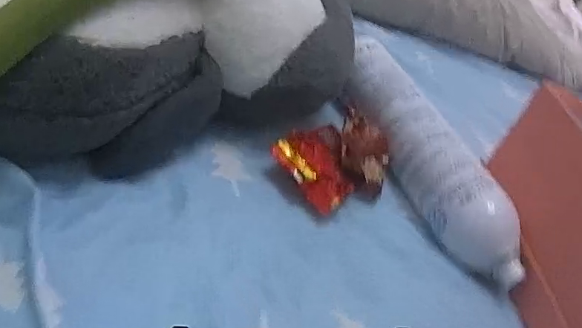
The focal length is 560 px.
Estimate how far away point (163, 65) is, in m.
0.290
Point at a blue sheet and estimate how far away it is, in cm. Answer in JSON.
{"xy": [220, 250], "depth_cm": 30.1}
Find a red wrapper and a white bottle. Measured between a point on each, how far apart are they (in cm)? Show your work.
Red wrapper: pixel (317, 175), depth ~ 35.0 cm
White bottle: pixel (436, 168), depth ~ 38.4 cm
Difference across the image ~ 8.6 cm
Depth difference = 38.4 - 35.0 = 3.4 cm
Straight-line distance = sqrt(difference across the image**2 + depth difference**2) = sqrt(8.6**2 + 3.4**2) = 9.2 cm
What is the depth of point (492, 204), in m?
0.364
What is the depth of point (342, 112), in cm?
45.3
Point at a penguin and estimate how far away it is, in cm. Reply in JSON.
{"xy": [146, 71], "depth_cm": 27.9}
